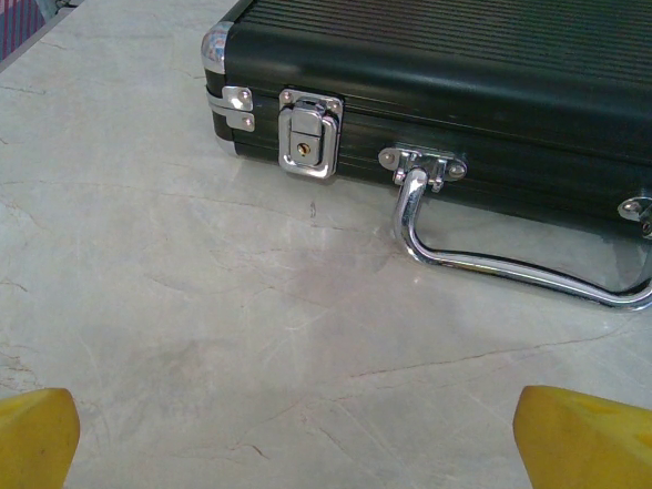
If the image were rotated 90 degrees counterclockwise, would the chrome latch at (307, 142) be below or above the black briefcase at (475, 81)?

Below.

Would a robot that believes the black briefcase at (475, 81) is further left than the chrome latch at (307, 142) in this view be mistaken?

Yes.

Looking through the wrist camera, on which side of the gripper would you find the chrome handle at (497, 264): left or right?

Right.

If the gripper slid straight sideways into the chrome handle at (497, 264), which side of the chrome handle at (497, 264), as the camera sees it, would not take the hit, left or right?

Right.

